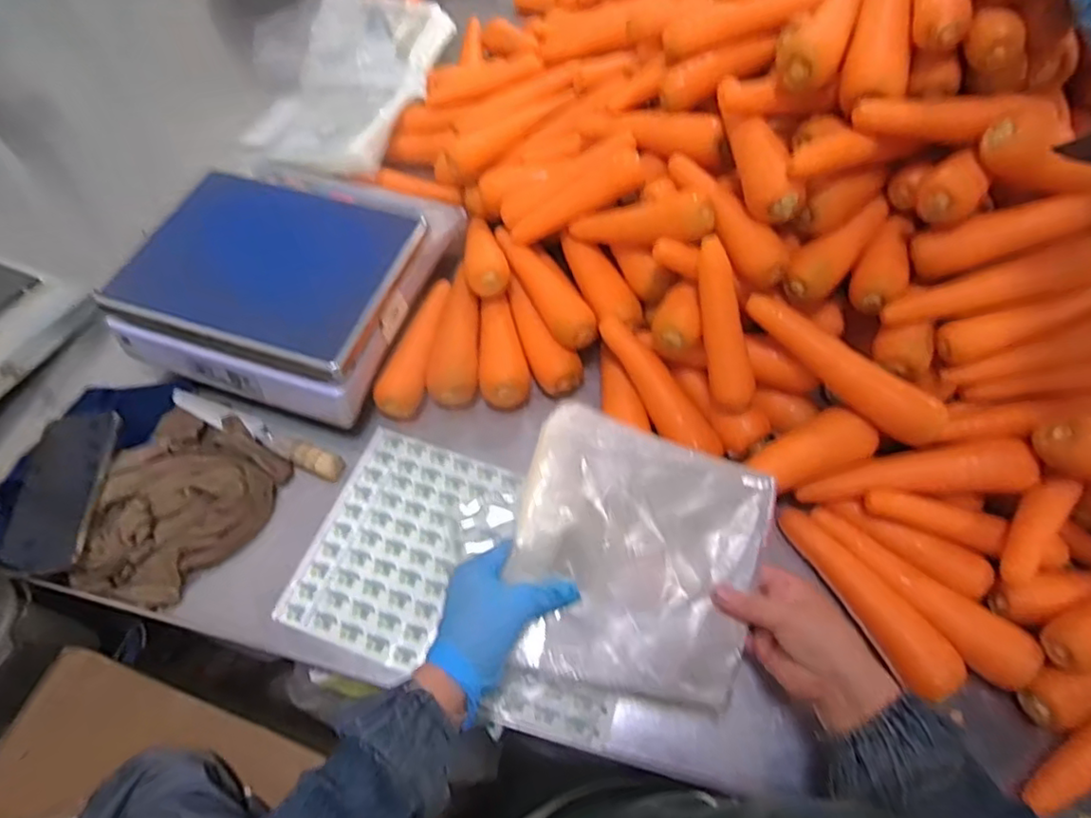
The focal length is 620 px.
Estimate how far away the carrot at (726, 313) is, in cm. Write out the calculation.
Edges: (708, 235), (737, 412)
Physical size across the view ≈ 17.3 cm
Size in the image = √((737 - 708)² + (412 - 235)²) = 179 px
Distance = focal length · physical size / size in the image = 620 · 17.3 / 179 = 59.9 cm
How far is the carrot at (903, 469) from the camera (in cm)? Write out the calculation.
Edges: (801, 487), (1040, 475)
Physical size across the view ≈ 23.0 cm
Size in the image = √((1040 - 801)² + (487 - 475)²) = 239 px
Distance = focal length · physical size / size in the image = 620 · 23.0 / 239 = 59.7 cm
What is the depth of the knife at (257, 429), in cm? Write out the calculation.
Edges: (172, 394), (342, 473)
Physical size across the view ≈ 19.6 cm
Size in the image = √((342 - 172)² + (473 - 394)²) = 187 px
Distance = focal length · physical size / size in the image = 620 · 19.6 / 187 = 65.0 cm
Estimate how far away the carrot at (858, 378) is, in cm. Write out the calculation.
Edges: (745, 309), (941, 434)
Physical size across the view ≈ 21.8 cm
Size in the image = √((941 - 745)² + (434 - 309)²) = 232 px
Distance = focal length · physical size / size in the image = 620 · 21.8 / 232 = 58.3 cm
